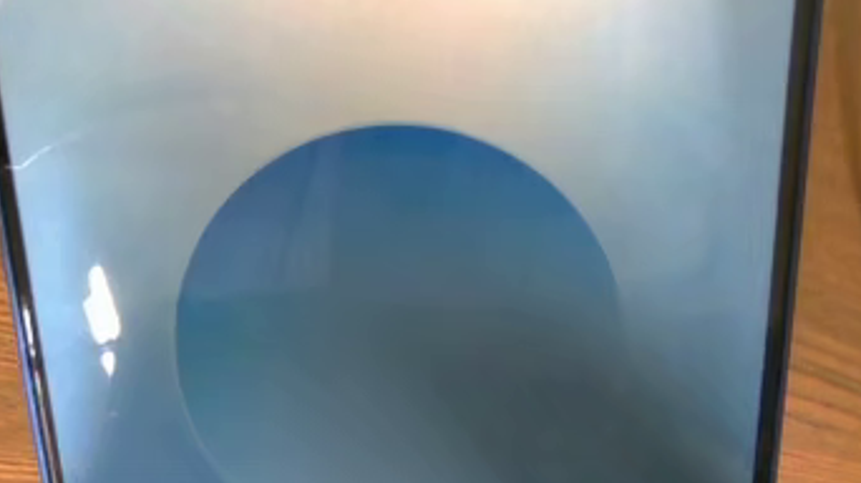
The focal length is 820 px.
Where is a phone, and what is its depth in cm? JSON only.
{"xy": [396, 114], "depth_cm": 7.5}
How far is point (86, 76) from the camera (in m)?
0.074
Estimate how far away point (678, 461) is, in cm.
8.4
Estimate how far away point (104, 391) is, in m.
0.082
